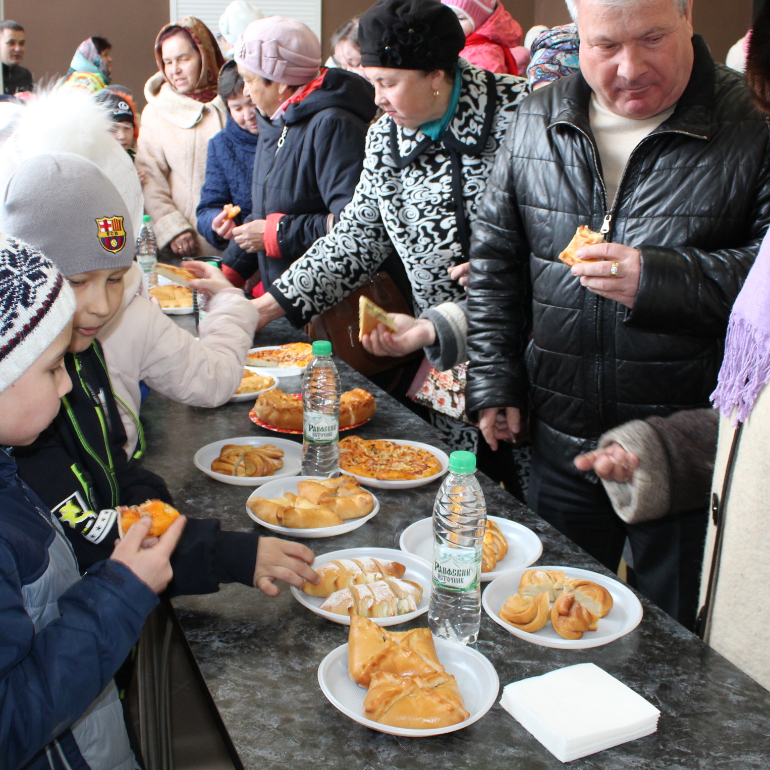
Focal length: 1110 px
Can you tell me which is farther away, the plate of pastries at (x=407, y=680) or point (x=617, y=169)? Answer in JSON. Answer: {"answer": "point (x=617, y=169)"}
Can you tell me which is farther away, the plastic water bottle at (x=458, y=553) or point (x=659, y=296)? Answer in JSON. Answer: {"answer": "point (x=659, y=296)"}
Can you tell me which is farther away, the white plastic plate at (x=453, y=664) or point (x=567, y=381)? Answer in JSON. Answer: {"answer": "point (x=567, y=381)"}
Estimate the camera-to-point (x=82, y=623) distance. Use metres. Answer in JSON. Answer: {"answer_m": 1.16}
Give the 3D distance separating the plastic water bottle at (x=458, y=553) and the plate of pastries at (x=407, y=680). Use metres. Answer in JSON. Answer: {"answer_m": 0.17}
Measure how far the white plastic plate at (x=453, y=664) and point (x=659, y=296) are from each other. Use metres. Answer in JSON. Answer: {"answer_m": 0.68}
